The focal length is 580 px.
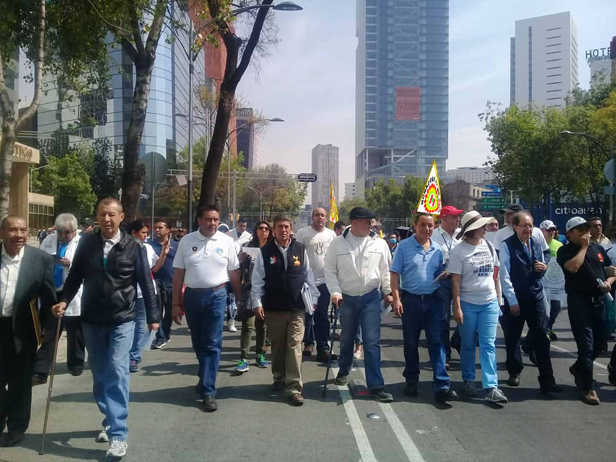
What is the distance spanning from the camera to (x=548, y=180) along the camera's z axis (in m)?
37.7

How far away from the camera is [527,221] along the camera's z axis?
6.59m

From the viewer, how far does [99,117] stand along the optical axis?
3130cm

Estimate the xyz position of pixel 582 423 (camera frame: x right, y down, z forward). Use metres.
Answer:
(2.56, 1.79, 5.38)

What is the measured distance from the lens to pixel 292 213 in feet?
237

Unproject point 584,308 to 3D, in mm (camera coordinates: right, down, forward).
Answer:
(3019, 850, 6309)

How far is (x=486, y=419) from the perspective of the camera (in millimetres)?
5500

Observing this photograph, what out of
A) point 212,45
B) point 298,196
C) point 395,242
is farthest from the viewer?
point 298,196

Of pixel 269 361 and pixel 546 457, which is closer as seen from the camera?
pixel 546 457

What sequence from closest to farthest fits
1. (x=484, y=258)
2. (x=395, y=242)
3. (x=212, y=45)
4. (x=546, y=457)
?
(x=546, y=457), (x=484, y=258), (x=212, y=45), (x=395, y=242)

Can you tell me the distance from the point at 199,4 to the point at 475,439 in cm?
1101

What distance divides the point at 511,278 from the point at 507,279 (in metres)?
0.18

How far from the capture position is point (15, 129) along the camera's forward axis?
28.2 feet

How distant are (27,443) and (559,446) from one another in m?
4.40

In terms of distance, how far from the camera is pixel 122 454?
4445 mm

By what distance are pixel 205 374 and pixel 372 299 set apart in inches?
76.0

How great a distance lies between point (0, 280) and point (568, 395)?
579 cm

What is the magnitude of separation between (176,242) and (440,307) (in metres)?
5.42

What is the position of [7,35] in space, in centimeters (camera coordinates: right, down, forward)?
(-505, -328, 972)

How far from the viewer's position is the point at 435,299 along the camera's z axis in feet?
21.0

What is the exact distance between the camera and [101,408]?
485cm

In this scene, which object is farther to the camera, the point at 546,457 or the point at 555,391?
the point at 555,391

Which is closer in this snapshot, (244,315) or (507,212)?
(244,315)
